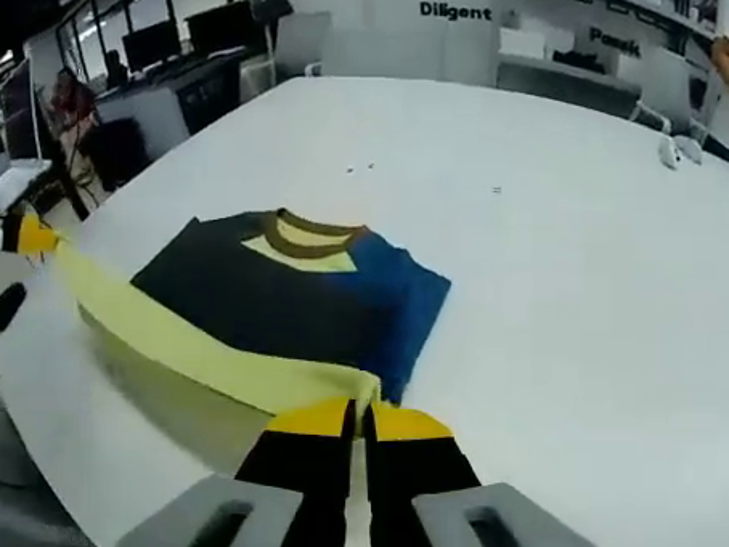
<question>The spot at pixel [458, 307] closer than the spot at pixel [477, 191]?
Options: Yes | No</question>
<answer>Yes</answer>
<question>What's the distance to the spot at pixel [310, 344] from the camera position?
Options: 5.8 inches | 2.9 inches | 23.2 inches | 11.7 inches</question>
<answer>11.7 inches</answer>
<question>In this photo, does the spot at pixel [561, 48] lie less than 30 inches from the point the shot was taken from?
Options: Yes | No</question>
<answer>No</answer>
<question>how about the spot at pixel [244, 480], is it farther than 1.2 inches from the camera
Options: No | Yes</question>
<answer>Yes</answer>
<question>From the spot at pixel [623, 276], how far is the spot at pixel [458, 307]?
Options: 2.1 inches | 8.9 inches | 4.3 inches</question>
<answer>8.9 inches</answer>
